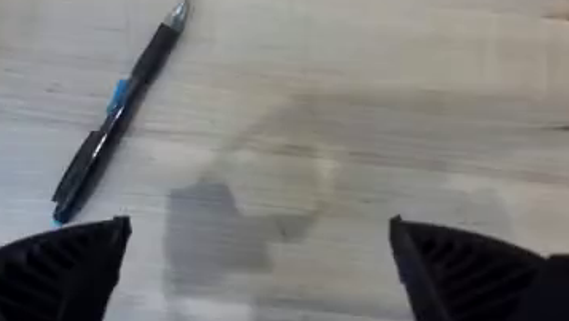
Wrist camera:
Please report the distance between the lens and the point at <19, 131>. 332 mm.
What's the distance from my viewpoint to the point at <302, 216>? 336 mm.
Tell me the distance between the camera and the point at <300, 229>. 336 mm.
Give me the depth of the point at <231, 264>. 336 mm.
